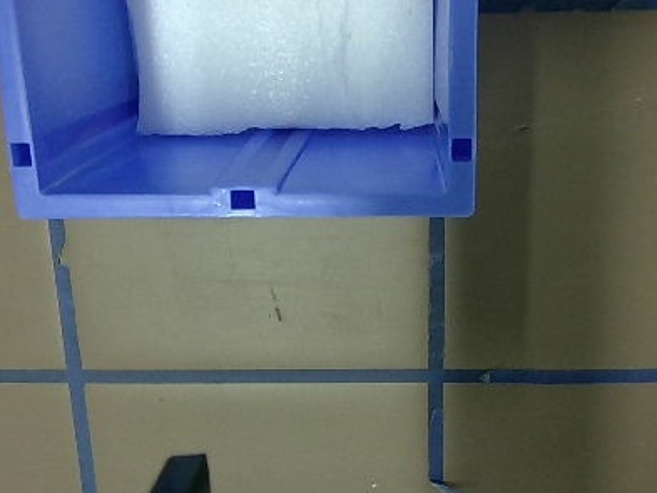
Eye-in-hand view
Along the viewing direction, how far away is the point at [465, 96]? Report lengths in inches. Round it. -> 13 inches.
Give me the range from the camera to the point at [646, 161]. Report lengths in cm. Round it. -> 46 centimeters.
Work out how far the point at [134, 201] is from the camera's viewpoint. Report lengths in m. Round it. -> 0.35 meters.
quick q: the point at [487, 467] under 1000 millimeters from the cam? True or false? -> True.
